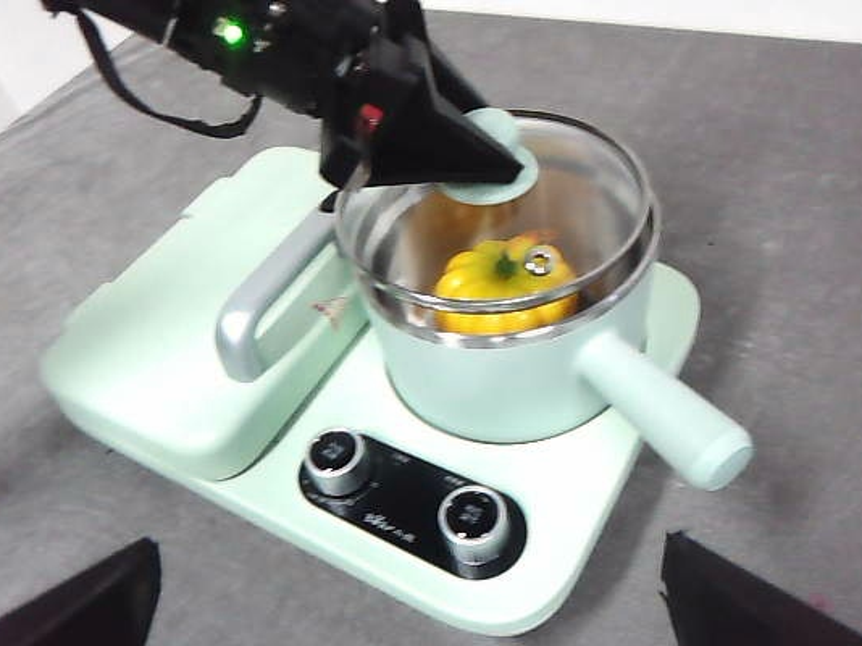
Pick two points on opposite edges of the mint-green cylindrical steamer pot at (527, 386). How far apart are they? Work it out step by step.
Real size ≈ 14.3 cm
Opposite edges: (395, 387), (649, 287)
Apparent size = sqrt((649 - 395)^2 + (387 - 287)^2) = 273 px
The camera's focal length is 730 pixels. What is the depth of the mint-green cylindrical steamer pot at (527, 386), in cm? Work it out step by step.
Depth = focal length * real size / apparent size = 730 * 14.3 / 273 = 38.2 cm
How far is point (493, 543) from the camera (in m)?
0.345
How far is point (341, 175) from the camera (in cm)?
34.1
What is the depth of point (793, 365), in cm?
45.3
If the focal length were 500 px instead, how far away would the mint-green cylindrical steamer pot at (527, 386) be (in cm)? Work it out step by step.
Depth = focal length * real size / apparent size = 500 * 14.3 / 273 = 26.2 cm
